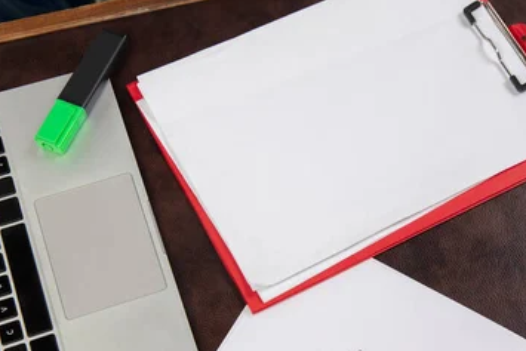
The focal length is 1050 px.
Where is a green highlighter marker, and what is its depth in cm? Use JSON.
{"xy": [80, 94], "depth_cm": 85.9}
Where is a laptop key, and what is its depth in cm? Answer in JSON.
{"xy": [25, 280], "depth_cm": 80.3}
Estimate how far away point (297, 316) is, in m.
0.83
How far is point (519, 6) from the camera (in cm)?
91.9
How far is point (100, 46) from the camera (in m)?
0.88
